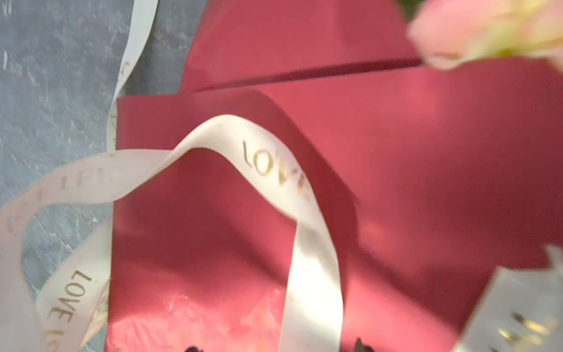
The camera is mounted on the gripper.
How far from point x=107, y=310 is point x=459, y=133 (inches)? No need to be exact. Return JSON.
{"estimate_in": 8}
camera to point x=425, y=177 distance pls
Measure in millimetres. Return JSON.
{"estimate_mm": 99}
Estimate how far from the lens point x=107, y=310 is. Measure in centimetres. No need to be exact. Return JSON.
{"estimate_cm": 18}
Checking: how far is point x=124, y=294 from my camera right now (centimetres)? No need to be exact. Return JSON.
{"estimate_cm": 17}
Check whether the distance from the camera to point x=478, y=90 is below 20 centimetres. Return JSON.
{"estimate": true}
